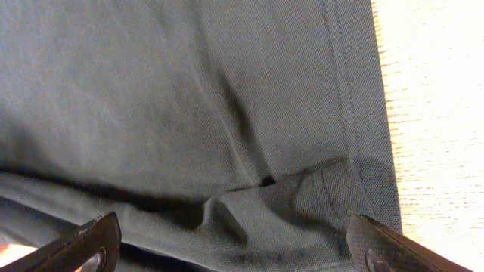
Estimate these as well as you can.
From the jaws, how far left or right is the fabric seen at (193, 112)?
A: right: 1.2 inches
B: left: 1.2 inches
B
Checking: how far is the fabric from my camera right now?
A: 11.3 inches
B: 6.2 inches
B
Per the end effector's camera, does it need to go up or down to point at the fabric?
A: up
B: down
A
